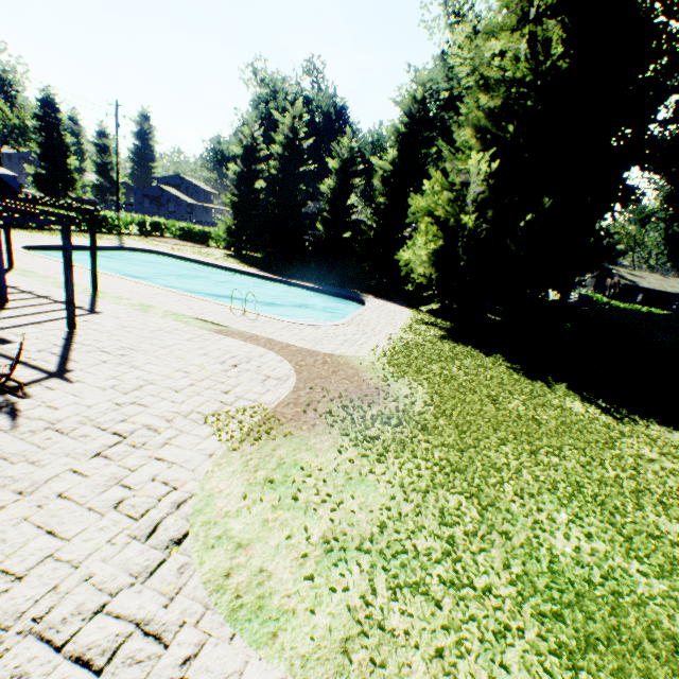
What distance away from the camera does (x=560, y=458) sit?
7762 millimetres

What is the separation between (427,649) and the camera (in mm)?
3617

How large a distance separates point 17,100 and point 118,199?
7141 cm

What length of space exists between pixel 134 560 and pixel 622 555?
7026mm

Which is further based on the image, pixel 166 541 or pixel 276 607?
pixel 166 541

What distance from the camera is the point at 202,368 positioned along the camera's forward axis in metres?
8.95

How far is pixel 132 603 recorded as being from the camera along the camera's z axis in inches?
139

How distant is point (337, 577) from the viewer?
165 inches

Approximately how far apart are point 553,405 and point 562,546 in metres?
6.37

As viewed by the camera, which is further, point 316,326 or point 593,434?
point 316,326

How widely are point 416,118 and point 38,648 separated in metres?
31.5

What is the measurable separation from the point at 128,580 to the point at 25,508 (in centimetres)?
185

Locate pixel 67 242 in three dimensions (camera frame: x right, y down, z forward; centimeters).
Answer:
(-723, -258, 902)

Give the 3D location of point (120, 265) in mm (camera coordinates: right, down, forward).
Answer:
(-17101, -5755, 26500)

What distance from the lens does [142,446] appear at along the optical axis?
5.78 meters

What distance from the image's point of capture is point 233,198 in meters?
33.4

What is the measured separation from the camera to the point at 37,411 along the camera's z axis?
6152 millimetres

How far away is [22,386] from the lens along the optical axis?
21.9 ft

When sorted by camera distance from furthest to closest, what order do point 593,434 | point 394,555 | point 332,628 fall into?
point 593,434, point 394,555, point 332,628

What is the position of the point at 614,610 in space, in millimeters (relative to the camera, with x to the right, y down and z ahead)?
(3580, 3524, 4414)

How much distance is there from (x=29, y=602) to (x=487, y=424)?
8.74 m

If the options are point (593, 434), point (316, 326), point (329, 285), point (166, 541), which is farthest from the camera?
point (329, 285)

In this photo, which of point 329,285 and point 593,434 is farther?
point 329,285
